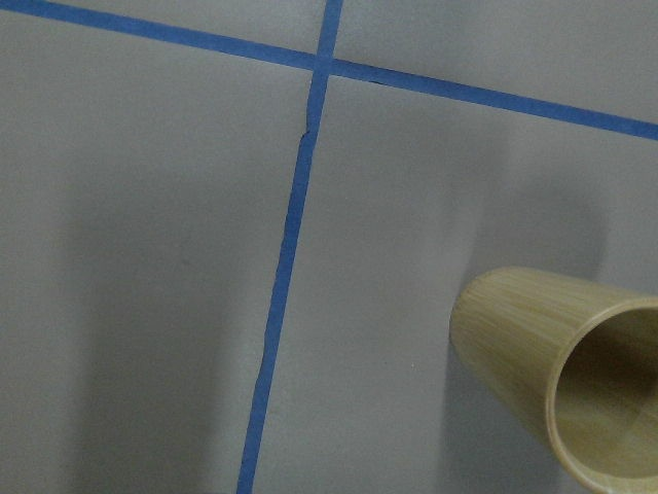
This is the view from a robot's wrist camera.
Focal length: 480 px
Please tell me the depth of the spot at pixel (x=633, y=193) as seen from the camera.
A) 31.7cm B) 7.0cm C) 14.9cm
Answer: A) 31.7cm
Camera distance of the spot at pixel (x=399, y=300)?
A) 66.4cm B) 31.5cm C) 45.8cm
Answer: B) 31.5cm
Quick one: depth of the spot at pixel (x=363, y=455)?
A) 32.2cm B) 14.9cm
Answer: A) 32.2cm
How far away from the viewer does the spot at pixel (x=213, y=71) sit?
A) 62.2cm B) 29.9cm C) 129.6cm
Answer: B) 29.9cm
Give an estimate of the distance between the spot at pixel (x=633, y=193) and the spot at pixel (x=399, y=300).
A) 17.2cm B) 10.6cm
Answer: A) 17.2cm
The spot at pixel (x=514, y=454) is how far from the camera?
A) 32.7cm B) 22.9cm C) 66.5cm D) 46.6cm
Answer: A) 32.7cm
